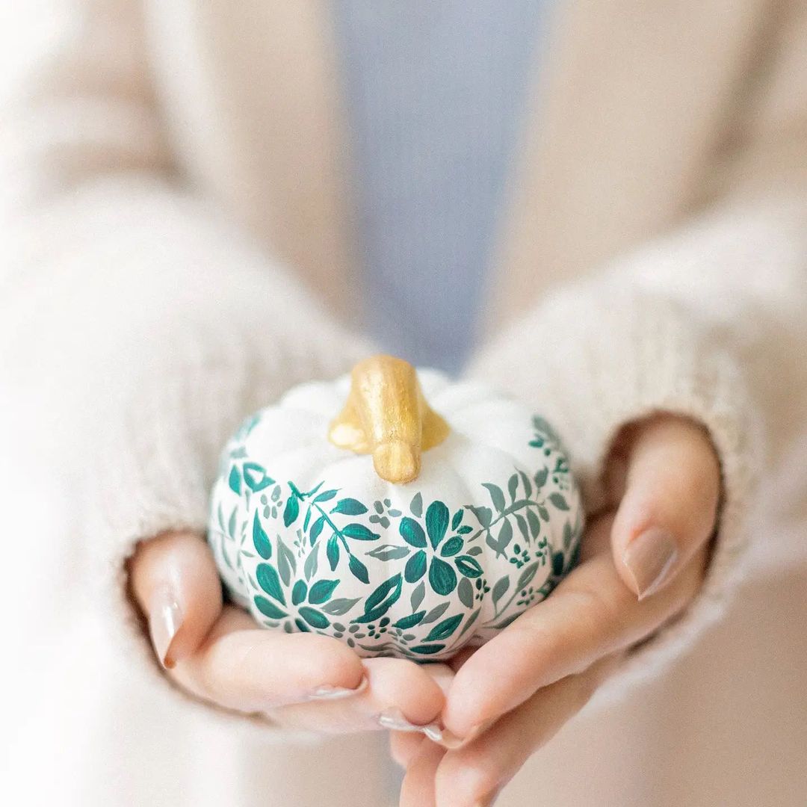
the depth at the miniature white pumpkin at (399, 524) in centimeters? Answer: Around 27.6 centimeters
Ranking point (303, 554) and point (778, 349) by distance from the camera, which comes out farther? Answer: Point (778, 349)
please estimate depth for point (218, 663)
[centimeters] Answer: Around 27.5 centimeters
how far between the miniature white pumpkin at (399, 524) and point (778, 349)
[centimeters] Answer: Around 14.0 centimeters
Taking depth into account, what's the distance between point (787, 273) and point (303, 554) in centimeters? Answer: Around 18.4 centimeters
Let me know whether point (787, 273) is farther from the camera than 22 centimeters. Answer: Yes
